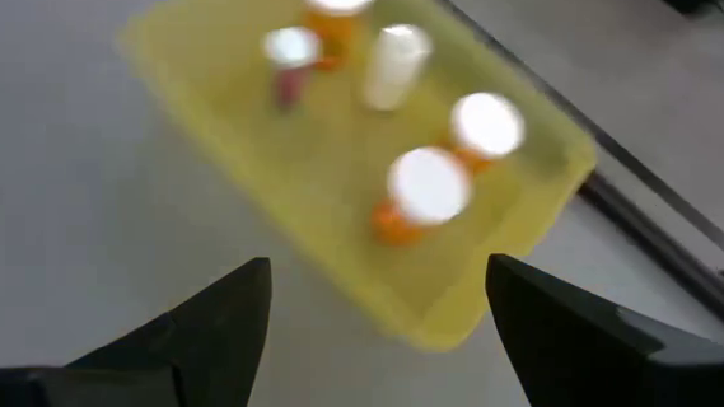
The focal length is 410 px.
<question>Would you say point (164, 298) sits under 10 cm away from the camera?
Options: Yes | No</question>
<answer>No</answer>
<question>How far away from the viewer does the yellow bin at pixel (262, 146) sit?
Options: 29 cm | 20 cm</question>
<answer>29 cm</answer>
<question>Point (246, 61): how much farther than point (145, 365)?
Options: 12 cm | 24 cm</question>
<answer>24 cm</answer>
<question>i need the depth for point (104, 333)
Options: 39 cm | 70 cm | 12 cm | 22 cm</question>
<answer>22 cm</answer>
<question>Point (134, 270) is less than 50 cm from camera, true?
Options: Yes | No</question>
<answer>Yes</answer>
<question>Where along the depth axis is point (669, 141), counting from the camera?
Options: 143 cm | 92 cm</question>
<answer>143 cm</answer>
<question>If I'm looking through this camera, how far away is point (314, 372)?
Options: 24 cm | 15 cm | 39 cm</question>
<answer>24 cm</answer>
